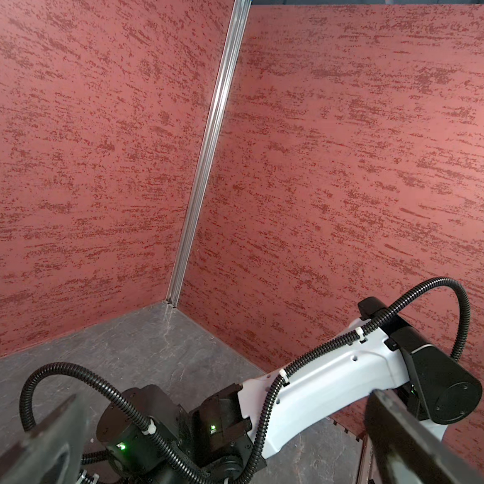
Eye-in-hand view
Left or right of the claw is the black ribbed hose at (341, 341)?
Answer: right
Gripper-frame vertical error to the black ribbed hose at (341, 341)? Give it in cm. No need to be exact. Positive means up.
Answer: -14
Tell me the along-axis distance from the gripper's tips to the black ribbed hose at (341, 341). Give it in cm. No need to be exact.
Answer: 18
